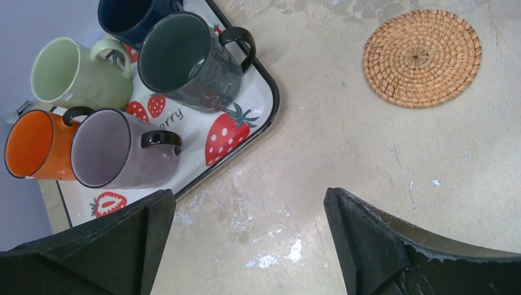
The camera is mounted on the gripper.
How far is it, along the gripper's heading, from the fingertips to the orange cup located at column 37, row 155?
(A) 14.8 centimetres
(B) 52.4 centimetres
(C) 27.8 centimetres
(A) 14.8 centimetres

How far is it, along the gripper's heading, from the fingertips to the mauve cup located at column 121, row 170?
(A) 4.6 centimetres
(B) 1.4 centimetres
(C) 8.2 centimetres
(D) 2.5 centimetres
(C) 8.2 centimetres

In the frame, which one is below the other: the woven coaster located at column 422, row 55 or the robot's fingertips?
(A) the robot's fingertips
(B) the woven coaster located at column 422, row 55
(A) the robot's fingertips

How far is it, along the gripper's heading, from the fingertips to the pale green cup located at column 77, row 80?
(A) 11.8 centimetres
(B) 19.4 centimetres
(B) 19.4 centimetres

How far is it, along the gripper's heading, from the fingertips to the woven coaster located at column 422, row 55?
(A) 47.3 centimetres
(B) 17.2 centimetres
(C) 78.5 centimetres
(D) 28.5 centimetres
(B) 17.2 centimetres

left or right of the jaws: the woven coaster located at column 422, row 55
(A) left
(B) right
(B) right

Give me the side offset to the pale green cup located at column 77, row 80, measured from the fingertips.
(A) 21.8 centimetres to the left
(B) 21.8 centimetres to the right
(A) 21.8 centimetres to the left

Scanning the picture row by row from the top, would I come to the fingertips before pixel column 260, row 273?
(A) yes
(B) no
(A) yes

